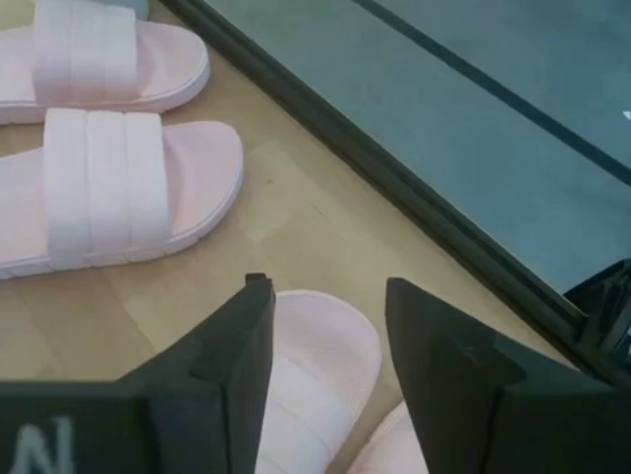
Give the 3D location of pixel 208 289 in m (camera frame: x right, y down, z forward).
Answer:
(-0.071, 0.034, 0.278)

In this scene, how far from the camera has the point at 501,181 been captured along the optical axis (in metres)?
1.510

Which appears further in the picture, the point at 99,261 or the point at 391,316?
the point at 99,261

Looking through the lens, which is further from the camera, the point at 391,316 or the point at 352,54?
the point at 352,54

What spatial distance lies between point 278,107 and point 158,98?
0.099m

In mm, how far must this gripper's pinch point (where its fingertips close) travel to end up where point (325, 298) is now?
152

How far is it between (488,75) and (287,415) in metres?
1.877

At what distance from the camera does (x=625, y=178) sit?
1.576 meters

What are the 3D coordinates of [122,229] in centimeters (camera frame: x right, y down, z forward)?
(-11.8, -0.5, 25.2)

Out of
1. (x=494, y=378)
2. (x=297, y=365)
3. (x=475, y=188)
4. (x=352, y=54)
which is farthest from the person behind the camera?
(x=352, y=54)

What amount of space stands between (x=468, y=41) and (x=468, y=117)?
0.465 metres

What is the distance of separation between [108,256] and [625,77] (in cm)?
225.5

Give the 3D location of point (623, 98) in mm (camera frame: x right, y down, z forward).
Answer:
(1247, -563, 1793)

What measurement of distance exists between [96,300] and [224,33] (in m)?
0.264

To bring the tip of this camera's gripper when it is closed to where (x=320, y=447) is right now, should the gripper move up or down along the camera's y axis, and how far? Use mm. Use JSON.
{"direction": "down", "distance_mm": 76}

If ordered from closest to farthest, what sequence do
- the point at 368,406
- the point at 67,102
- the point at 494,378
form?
1. the point at 494,378
2. the point at 368,406
3. the point at 67,102

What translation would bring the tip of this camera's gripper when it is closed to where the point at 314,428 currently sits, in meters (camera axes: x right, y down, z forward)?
(-0.004, 0.069, 0.083)

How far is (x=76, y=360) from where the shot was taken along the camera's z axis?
0.246 metres

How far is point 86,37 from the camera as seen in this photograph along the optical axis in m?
0.302

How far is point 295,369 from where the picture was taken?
0.695ft

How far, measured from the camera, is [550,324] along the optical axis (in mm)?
288

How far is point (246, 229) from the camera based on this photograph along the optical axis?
303mm

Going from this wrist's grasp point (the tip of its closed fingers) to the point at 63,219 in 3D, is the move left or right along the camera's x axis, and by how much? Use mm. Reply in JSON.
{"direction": "left", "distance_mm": 147}

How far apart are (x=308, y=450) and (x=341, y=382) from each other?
0.044 metres

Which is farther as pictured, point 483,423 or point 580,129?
point 580,129

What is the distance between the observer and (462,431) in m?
0.069

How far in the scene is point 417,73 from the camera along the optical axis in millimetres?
1735
